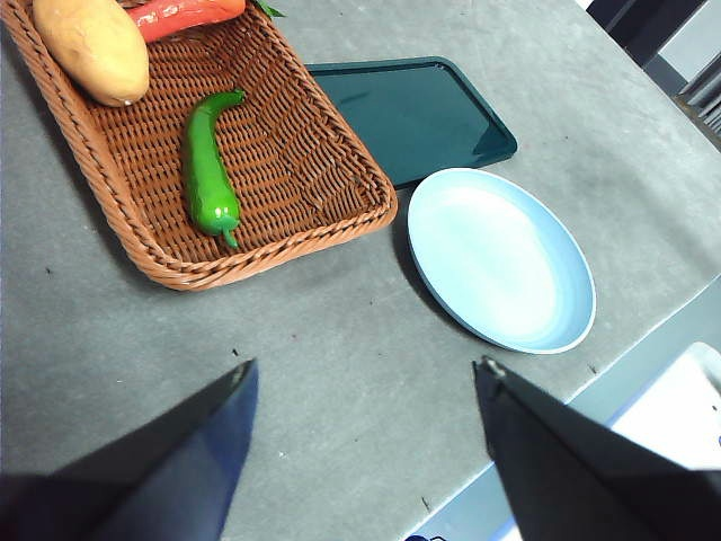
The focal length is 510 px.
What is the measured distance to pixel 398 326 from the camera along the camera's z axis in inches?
15.81

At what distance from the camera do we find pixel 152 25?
400 mm

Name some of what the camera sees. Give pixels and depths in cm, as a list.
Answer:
- potato [94,47]: 33.6 cm

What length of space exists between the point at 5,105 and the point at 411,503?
0.391m

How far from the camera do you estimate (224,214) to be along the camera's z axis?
0.340 m

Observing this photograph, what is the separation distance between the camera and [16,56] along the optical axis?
1.265 feet

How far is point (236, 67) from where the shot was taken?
0.449m

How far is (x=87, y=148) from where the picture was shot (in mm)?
299

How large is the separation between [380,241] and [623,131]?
517 mm

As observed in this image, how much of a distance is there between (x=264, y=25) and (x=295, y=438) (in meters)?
0.332

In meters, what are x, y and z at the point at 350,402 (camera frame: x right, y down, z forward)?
(-0.012, 0.090, 0.351)

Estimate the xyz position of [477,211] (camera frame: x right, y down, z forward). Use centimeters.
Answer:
(10.9, -6.1, 51.6)

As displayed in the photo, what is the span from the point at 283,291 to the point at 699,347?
0.453 m

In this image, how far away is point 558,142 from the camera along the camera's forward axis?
0.661 metres

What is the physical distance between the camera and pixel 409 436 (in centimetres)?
35.5

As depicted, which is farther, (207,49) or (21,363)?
(207,49)

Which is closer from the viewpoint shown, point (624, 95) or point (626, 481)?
point (626, 481)

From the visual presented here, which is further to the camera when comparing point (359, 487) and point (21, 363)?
point (359, 487)
